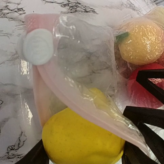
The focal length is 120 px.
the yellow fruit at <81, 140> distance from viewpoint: 7.0 centimetres
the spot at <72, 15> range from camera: 14.7 centimetres
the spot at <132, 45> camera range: 14.1 centimetres
